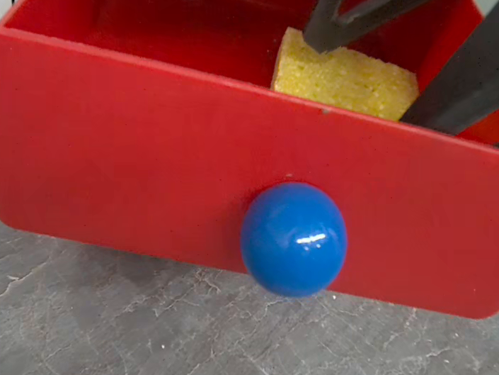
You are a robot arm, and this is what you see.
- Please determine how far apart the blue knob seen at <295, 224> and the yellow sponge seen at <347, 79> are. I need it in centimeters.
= 12.2
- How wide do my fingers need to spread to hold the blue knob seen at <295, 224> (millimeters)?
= 29
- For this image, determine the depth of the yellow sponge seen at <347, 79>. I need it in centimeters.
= 22.8
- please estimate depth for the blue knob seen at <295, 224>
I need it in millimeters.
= 127
